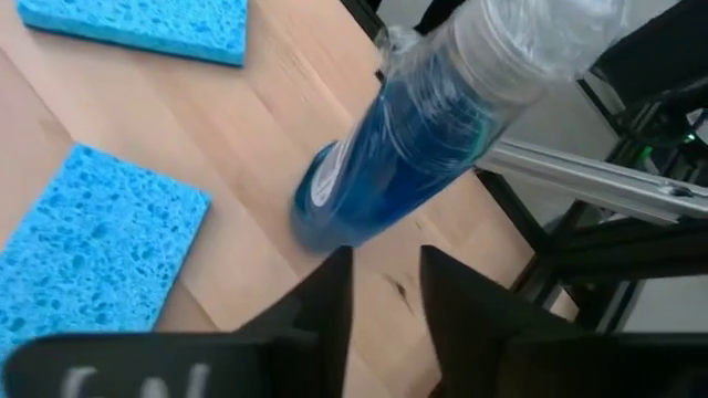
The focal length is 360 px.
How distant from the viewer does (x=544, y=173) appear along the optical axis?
23.5cm

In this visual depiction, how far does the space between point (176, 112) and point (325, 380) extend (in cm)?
18.2

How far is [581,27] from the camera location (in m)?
0.072

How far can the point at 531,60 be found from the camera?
3.02 inches

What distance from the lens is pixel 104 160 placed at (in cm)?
16.2

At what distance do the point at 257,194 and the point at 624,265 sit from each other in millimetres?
216

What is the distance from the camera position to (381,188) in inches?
4.68

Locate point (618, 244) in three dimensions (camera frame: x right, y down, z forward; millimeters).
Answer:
(154, 25, 209)

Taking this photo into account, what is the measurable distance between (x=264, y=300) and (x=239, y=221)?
44mm

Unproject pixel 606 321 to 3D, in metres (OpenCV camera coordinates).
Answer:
(0.168, 0.080, 0.238)

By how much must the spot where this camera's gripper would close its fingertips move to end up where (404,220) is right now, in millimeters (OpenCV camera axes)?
(20, -7, 122)

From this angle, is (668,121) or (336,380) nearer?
(336,380)

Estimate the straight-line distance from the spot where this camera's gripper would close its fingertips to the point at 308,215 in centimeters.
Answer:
7.0

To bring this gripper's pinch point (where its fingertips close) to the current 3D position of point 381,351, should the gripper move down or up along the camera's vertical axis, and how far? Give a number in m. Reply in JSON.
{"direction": "down", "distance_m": 0.064}

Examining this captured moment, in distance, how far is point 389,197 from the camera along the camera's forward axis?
12.0 centimetres

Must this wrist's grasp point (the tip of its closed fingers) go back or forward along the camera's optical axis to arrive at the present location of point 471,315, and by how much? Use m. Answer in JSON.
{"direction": "back", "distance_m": 0.040}

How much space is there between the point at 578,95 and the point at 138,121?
7.052 ft

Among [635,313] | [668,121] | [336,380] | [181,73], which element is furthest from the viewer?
[668,121]

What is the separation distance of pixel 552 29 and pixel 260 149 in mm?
166

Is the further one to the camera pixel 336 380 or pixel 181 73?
pixel 181 73

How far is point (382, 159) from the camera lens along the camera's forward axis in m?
0.112

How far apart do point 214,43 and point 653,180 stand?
0.258 metres

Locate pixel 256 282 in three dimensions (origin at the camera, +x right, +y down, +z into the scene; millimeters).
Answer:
(-52, 42, 186)

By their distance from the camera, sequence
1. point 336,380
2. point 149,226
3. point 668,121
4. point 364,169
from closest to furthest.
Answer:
point 336,380
point 364,169
point 149,226
point 668,121

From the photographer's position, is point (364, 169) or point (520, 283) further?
point (520, 283)

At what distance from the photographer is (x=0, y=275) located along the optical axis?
138 mm

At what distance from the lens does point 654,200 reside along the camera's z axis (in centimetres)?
19.2
